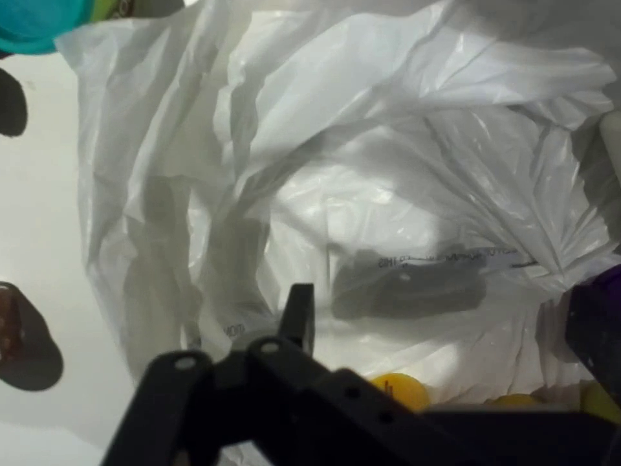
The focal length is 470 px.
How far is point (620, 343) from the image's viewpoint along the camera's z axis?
0.399ft

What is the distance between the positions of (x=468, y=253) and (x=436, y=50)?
0.299 feet

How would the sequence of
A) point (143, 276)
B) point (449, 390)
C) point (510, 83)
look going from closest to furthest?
point (143, 276) → point (510, 83) → point (449, 390)

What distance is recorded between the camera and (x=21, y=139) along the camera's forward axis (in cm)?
24.0

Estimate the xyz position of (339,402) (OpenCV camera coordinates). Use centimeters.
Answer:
(0.5, 3.2, 8.8)

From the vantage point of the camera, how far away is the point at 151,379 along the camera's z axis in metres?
0.105

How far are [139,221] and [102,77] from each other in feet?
0.153

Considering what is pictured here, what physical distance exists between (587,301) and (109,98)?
0.158 m

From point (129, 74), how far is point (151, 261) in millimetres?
62

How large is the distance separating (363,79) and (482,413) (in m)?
0.152

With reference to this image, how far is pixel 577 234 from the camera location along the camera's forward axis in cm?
20.8

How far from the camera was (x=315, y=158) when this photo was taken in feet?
0.706

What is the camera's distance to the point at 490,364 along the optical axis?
238 mm

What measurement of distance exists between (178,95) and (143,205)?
0.039 metres

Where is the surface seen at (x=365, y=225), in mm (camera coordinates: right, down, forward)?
(26, -3, 221)

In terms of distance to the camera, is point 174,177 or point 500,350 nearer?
point 174,177

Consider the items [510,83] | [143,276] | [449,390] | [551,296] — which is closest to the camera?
[143,276]

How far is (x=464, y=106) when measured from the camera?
0.198 metres

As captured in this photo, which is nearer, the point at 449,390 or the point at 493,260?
the point at 493,260

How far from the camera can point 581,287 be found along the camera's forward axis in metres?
0.145

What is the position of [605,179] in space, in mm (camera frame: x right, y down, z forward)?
(132, -24, 201)

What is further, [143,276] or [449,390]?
[449,390]

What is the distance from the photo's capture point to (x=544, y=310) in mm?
225
